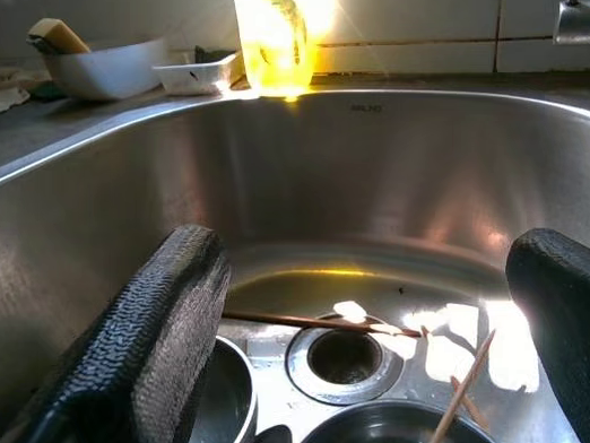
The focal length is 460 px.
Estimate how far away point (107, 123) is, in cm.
44.2
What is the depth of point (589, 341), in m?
0.074
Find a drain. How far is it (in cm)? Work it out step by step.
Location: (339, 366)
Edges: (286, 364), (401, 371)
Size in the image = √((401 - 286)² + (371 - 364)²) = 115 px
True size ≈ 10.7 cm
Depth = focal length · true size / size in the image = 460 · 10.7 / 115 = 42.8 cm
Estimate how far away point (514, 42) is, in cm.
45.0
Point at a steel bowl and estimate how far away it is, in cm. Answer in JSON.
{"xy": [374, 440], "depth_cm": 32.9}
